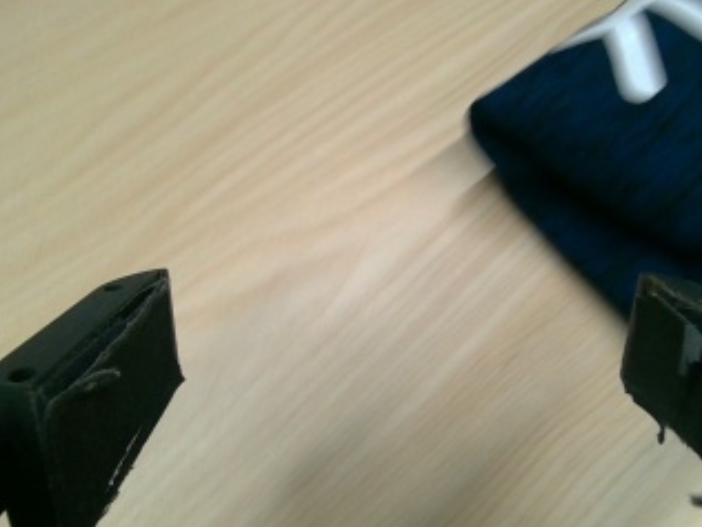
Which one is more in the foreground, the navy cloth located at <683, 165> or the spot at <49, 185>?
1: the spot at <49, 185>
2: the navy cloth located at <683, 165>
2
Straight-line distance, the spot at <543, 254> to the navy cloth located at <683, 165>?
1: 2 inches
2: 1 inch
1
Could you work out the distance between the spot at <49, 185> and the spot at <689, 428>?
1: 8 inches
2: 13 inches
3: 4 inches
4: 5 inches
1
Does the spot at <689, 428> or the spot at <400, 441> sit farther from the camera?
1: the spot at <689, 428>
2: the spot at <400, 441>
2
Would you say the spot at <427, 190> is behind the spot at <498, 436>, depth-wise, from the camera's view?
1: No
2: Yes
2
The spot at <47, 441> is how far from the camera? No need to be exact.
2 inches.
